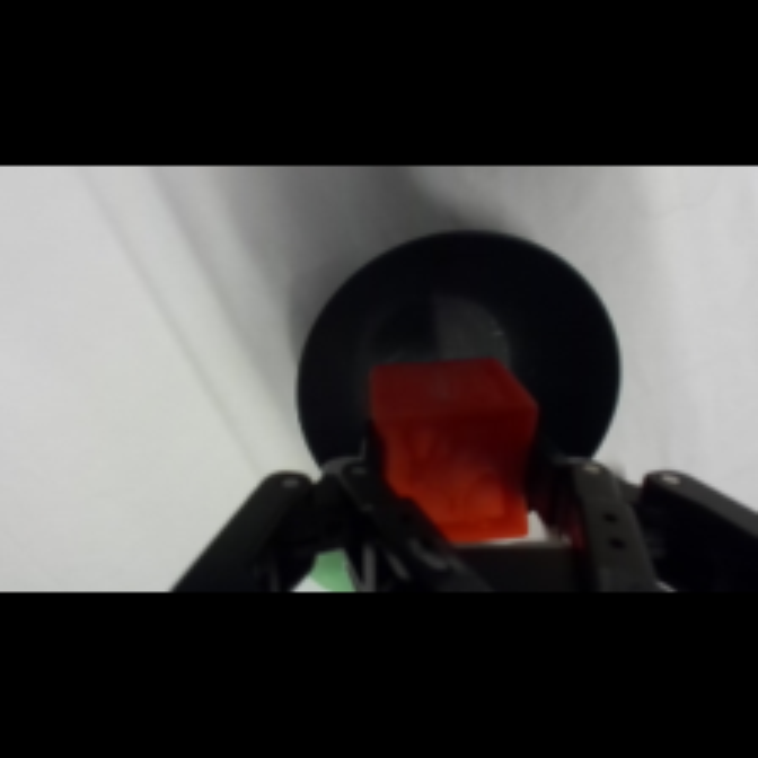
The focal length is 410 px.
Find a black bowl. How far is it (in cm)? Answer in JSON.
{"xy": [512, 302], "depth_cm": 25.3}
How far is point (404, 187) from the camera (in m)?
0.246
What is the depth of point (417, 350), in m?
0.277
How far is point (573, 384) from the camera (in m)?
0.244
